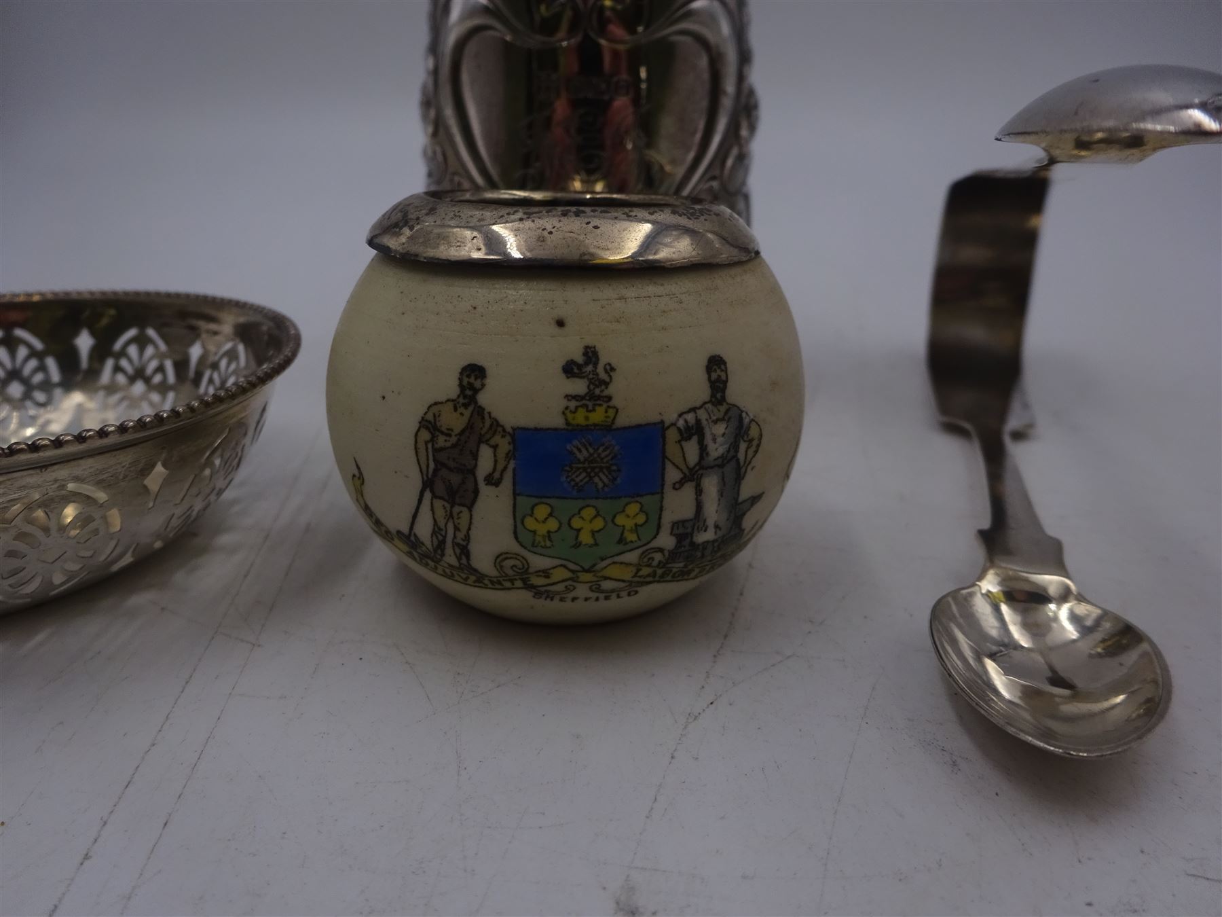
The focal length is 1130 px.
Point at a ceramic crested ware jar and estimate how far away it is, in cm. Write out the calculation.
Pixel: (565, 397)
Opposite edges: (330, 378), (800, 415)
Size in pixels = sqrt((800 - 330)^2 + (415 - 378)^2) = 471 px
Physical size ≈ 6.4 cm
Depth = focal length * physical size / size in pixels = 1130 * 6.4 / 471 = 15.4 cm
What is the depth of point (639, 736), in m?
0.158
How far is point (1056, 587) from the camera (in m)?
0.186
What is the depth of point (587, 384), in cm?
14.8
